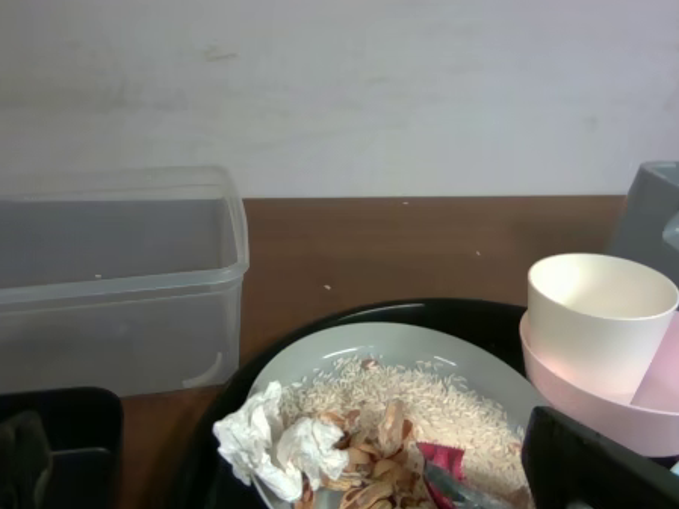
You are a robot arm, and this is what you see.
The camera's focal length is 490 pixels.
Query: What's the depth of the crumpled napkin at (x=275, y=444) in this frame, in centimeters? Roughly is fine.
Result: ~27 centimeters.
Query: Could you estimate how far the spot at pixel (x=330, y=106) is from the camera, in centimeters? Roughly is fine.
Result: ~58 centimeters.
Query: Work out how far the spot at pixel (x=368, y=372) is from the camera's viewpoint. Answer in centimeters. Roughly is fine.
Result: ~33 centimeters.
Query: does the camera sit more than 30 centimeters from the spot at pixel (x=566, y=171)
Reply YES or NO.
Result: YES.
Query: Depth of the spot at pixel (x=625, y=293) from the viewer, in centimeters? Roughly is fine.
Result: ~32 centimeters.
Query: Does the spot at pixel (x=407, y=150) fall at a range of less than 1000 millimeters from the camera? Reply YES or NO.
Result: YES.
